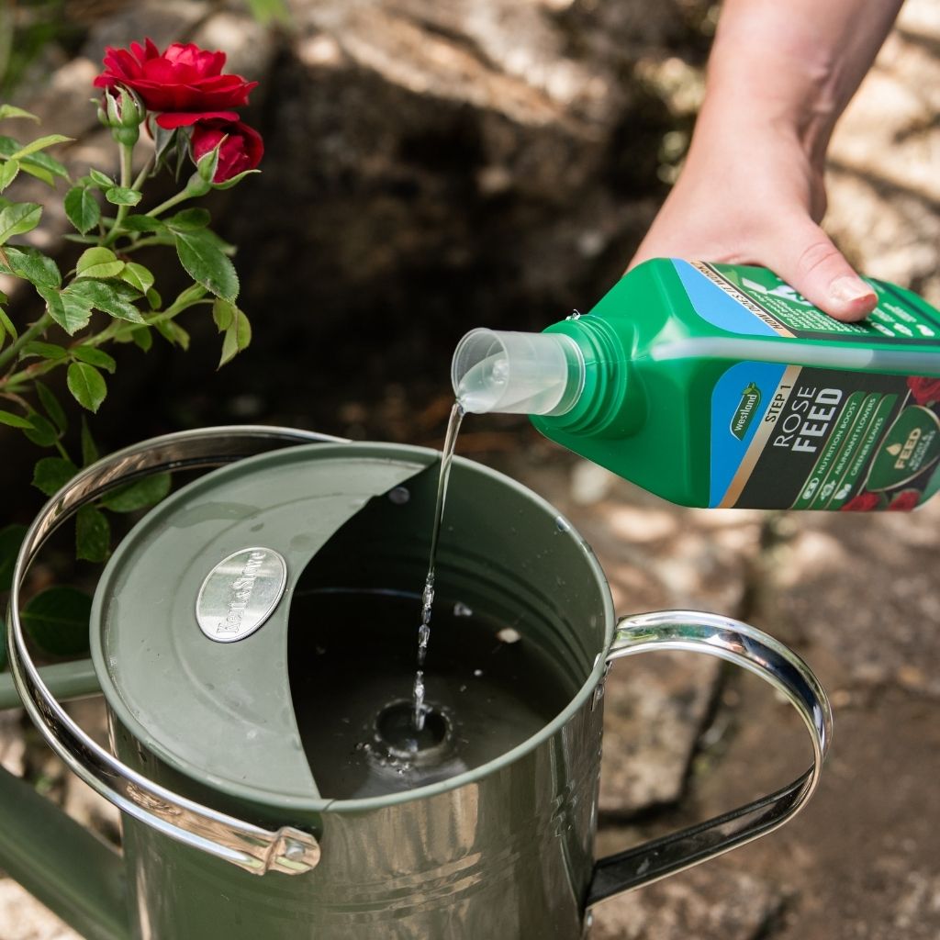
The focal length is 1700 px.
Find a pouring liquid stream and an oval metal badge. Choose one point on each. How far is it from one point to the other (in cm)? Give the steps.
Pouring liquid stream: pixel (432, 561), depth ~ 66.9 cm
Oval metal badge: pixel (240, 594), depth ~ 60.9 cm
Difference in the image plane ~ 6.8 cm
Depth difference = 66.9 - 60.9 = 6.0 cm
Total distance = sqrt(difference in the image plane**2 + depth difference**2) = sqrt(6.8**2 + 6.0**2) = 9.1 cm
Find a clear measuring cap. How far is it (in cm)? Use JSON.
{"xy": [517, 373], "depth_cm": 61.4}
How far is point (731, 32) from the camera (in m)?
0.811
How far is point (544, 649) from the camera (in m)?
0.688
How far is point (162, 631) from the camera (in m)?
0.601
